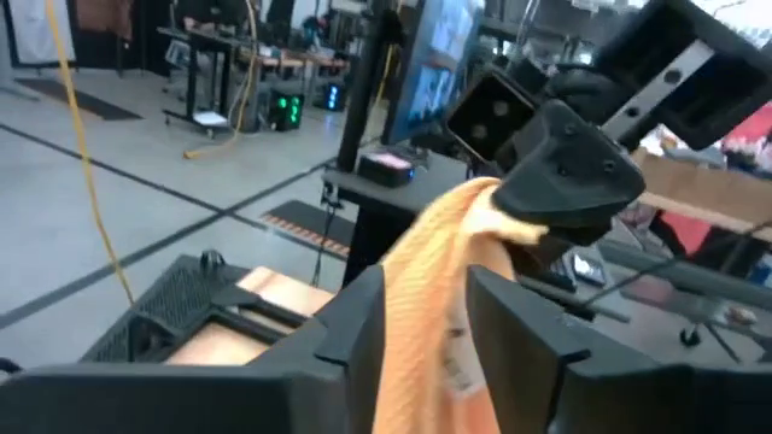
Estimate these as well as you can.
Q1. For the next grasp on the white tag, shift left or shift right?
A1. Right.

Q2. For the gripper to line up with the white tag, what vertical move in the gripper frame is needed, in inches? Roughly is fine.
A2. Down: 2 inches.

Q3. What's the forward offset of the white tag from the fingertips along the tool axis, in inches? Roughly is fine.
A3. 1 inch.

